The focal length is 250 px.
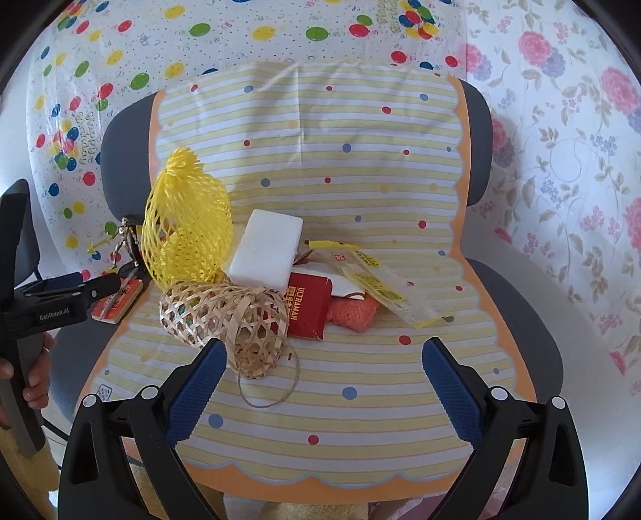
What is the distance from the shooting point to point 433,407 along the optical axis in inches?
8.09

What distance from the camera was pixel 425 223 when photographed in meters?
0.42

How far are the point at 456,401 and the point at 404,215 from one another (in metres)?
0.38

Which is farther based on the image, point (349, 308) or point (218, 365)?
point (349, 308)

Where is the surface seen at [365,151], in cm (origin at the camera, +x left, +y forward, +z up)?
(-6.8, 35.6, 19.4)

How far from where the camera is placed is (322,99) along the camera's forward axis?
31.8cm

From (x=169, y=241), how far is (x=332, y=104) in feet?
1.01

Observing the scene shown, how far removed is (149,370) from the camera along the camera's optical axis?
9.18 inches

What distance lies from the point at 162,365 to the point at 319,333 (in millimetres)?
202

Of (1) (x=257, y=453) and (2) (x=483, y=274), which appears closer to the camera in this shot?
(1) (x=257, y=453)

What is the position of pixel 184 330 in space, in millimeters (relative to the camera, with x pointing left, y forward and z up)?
(137, 211, -56)

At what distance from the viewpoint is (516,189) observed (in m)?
0.48

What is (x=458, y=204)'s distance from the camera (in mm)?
392

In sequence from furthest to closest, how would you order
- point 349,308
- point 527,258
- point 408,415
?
point 527,258 → point 349,308 → point 408,415

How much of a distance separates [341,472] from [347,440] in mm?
32

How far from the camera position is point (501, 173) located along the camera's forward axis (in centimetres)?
51.4

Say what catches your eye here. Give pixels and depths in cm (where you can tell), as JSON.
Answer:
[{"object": "striped cloth", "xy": [321, 160], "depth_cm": 35.4}, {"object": "red Ultraman box", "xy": [307, 304], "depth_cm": 28.7}, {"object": "yellow foam net sleeve", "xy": [184, 228]}, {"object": "clear yellow-printed wrapper", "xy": [385, 284]}, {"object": "woven bamboo basket", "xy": [224, 316], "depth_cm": 18.9}, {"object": "white foam block", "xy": [269, 248], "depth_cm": 28.8}]

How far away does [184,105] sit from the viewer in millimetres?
307
